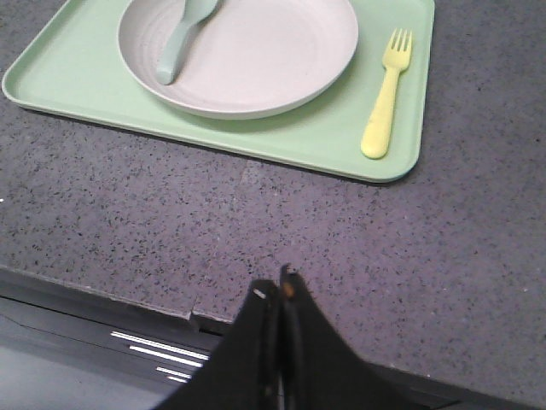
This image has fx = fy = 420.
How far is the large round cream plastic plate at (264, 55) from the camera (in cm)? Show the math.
Actual size ≈ 20.2 cm
Edge pixels: (124, 59), (350, 59)
Size in pixels = 350 - 124 = 226 px
Depth = focal length × actual size / size in pixels = 420 × 20.2 / 226 = 37.5 cm
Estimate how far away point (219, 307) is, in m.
0.287
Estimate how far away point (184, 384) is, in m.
0.068
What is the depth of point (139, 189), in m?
0.337
